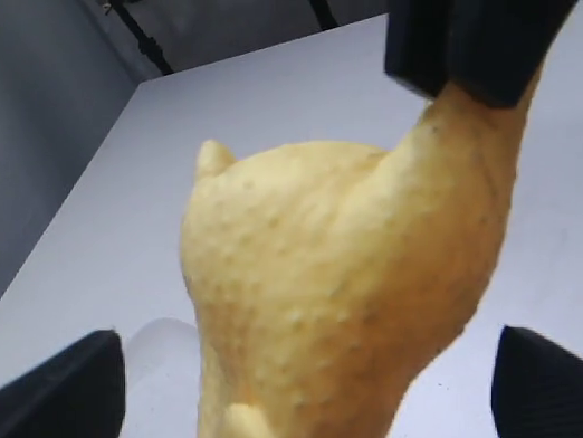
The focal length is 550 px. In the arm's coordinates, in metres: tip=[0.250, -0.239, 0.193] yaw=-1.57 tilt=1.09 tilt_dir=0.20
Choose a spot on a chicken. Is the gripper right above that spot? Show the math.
Chicken: pixel (330, 336)
Going straight down, the gripper lands at: (312, 389)
Offset right in the image ~ 0.014 m
Offset up in the image ~ -0.008 m, after correcting for the viewing angle (in raw pixels, the point is above the landing spot)
Image right, in the arm's axes = (cos(yaw), sin(yaw)) = (cos(-1.57), sin(-1.57)) = (0.001, -1.000)
Image up, in the arm's axes = (-sin(yaw), cos(yaw)) = (1.000, 0.001)
Move = offset right * image right + offset up * image up = 0.014 * (0.001, -1.000) + (-0.008) * (1.000, 0.001) = (-0.008, -0.014) m
Target = tip + move = (0.250, -0.239) + (-0.008, -0.014) = (0.242, -0.253) m
Length of the move = sqrt((-0.008)**2 + (-0.014)**2) = 0.016 m
Lined up (within 0.02 m)? 0.016 < 0.02, so yes
